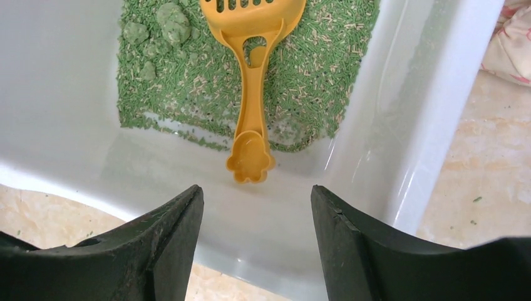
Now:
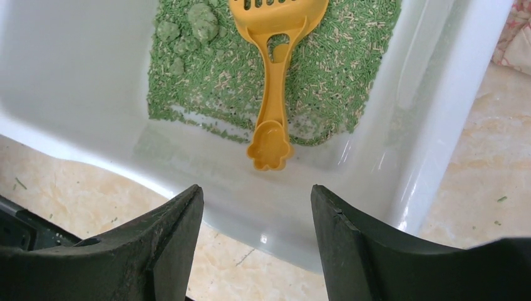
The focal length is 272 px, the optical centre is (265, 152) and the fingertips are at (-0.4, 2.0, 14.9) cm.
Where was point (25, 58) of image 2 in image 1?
out of view
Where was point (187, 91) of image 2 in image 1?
[160, 97]
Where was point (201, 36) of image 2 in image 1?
[172, 39]
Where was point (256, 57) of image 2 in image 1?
[232, 61]
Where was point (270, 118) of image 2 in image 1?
[249, 128]
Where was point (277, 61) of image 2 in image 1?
[254, 66]
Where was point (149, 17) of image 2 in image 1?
[114, 18]
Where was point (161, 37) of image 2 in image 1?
[128, 39]
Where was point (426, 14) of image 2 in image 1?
[404, 16]
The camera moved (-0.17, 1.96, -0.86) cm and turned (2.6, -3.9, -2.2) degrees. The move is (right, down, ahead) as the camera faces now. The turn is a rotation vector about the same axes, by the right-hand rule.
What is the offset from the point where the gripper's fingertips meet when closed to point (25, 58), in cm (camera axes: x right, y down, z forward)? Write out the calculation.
Match in image 1: out of view, so can't triangulate
Estimated depth ≈ 21.0 cm
Right of the camera ≈ -18.9 cm
Down from the camera ≈ -7.4 cm
Offset = (right, down, depth) - fingertips = (-18.9, -7.4, 21.0) - (-0.4, 2.0, 14.9) = (-18.5, -9.4, 6.1) cm
Between the fingers? no
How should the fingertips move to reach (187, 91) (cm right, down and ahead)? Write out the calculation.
Match in image 1: (160, 97)
Lens distortion: small
Without the rotation = (160, 97) rotated by (-2.6, 3.9, 2.2) degrees = (183, 107)
Disparity in y = 107 - 91 = 16 px
Pixels from centre = 107 - 152 = -45 px
Depth = (focal length * move down - pixels from centre * move ahead) / disparity = (272 * 1.96 - (-45) * (-0.86)) / 16 = (533.12 - 38.7) / 16 = 494.42 / 16 = 30.9 cm
Right of the camera = (x - centre x) * depth / focal length = (187 - 265) * 30.9 / 272 = -8.9 cm
Down from the camera = (y - centre y) * depth / focal length = (91 - 152) * 30.9 / 272 = -6.9 cm
Offset = (right, down, depth) - fingertips = (-8.9, -6.9, 30.9) - (-0.4, 2.0, 14.9) = (-8.5, -8.9, 16.0) cm
Between the fingers? no
